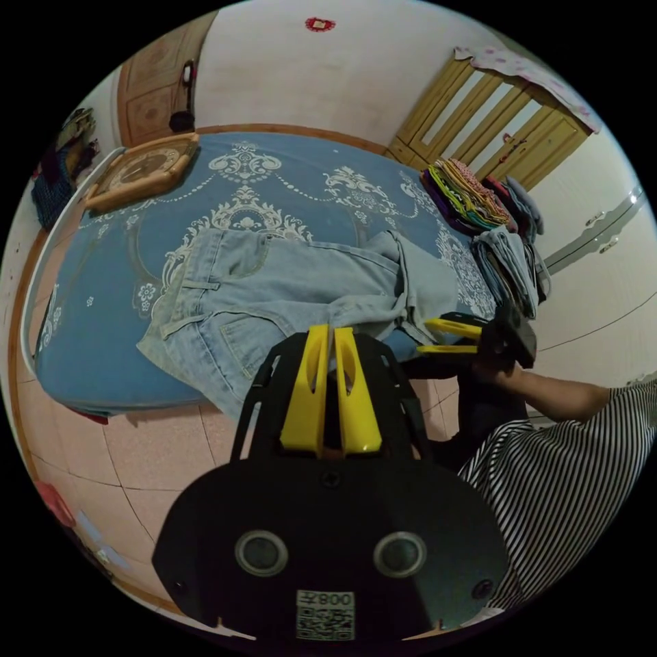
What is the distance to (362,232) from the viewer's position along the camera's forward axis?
56.0 centimetres

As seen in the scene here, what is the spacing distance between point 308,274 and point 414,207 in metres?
0.720

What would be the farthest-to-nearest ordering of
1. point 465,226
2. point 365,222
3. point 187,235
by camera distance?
point 465,226
point 365,222
point 187,235

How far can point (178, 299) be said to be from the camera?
0.313 m

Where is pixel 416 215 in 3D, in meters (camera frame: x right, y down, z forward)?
(0.388, -0.545, 0.726)

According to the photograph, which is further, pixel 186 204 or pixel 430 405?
pixel 430 405

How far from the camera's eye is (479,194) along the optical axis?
0.622m

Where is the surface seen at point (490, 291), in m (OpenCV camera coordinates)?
(0.819, -0.227, 0.774)

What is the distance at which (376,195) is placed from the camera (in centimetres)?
67.0

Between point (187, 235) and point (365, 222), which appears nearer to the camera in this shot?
point (187, 235)

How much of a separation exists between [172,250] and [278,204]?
1.079 ft

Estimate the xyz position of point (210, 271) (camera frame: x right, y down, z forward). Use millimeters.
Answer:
(-258, -137, 353)

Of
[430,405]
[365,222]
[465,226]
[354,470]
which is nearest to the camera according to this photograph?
[354,470]

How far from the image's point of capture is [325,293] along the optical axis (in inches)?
17.23

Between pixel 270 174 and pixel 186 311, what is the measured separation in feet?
1.862

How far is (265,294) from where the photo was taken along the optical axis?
392 millimetres

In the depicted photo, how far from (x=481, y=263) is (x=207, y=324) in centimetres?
115.9

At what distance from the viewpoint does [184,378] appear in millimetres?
315

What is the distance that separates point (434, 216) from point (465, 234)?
0.249 m

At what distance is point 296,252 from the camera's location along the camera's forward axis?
1.467 ft

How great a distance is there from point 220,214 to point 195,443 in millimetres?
1005

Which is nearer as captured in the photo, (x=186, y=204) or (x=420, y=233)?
(x=186, y=204)

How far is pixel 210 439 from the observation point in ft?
2.513
